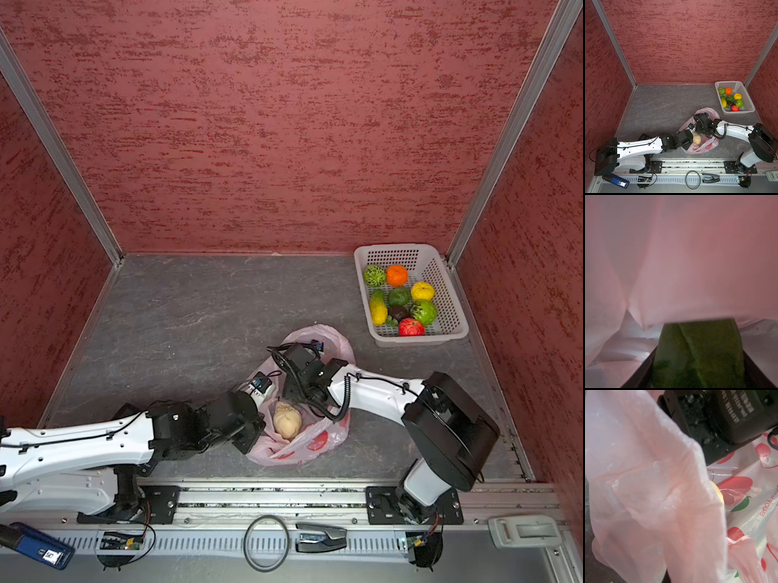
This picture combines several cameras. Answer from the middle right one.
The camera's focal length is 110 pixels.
The image puts pixel column 775, row 373 at a depth of 0.091 m.
The depth of pixel column 661, row 342 is 0.074 m.
The camera sees pixel column 657, row 365 at a depth of 0.068 m.
From where the picture was taken, pixel column 732, row 364 is about 0.059 m away.
The real-world distance between pixel column 657, row 365 and pixel column 732, row 364 is approximately 0.044 m.
The depth of pixel column 655, row 350 is 0.087 m.
The camera's distance to pixel column 639, row 364 comes out to 0.156 m.
